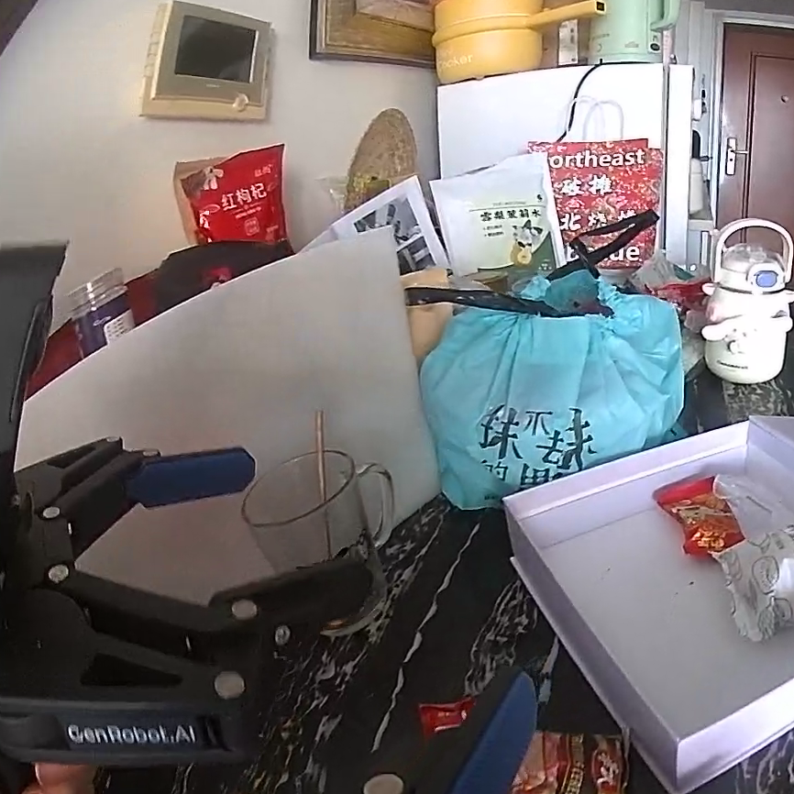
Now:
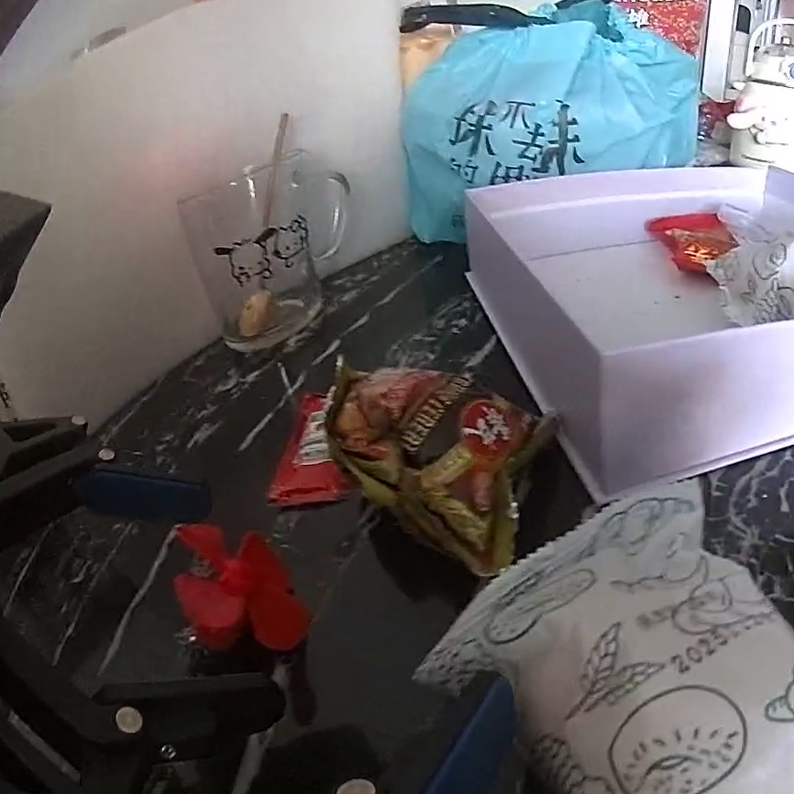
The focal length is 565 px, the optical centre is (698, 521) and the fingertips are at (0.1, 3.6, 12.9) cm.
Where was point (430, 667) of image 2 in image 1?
out of view
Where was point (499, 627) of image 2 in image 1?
out of view
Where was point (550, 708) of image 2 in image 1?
out of view
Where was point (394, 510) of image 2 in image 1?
out of view
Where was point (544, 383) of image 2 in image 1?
[616, 706]
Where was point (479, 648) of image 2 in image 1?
out of view
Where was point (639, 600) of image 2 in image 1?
out of view
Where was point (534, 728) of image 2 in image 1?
out of view
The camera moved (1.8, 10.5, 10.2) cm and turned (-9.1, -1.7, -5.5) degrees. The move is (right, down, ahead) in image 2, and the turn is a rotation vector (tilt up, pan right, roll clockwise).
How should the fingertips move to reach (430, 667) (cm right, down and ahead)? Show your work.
Same point in image 1: out of view, so can't triangulate
Depth by eye ≈ 13.8 cm
Right of the camera ≈ -7.3 cm
Down from the camera ≈ 4.0 cm
From the fingertips = (right, down, depth) - fingertips = (-7.3, 4.0, 13.8) - (0.1, 3.6, 12.9) = (-7.4, 0.4, 0.9) cm
Would closing now pinch that exact spot? no
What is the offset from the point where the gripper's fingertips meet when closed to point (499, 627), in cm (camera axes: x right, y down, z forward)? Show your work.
Same point in image 1: out of view, so can't triangulate
Depth by eye ≈ 12.6 cm
Right of the camera ≈ -4.7 cm
Down from the camera ≈ 2.5 cm
From the fingertips = (right, down, depth) - fingertips = (-4.7, 2.5, 12.6) - (0.1, 3.6, 12.9) = (-4.8, -1.1, -0.3) cm
Would closing now pinch that exact spot? maybe
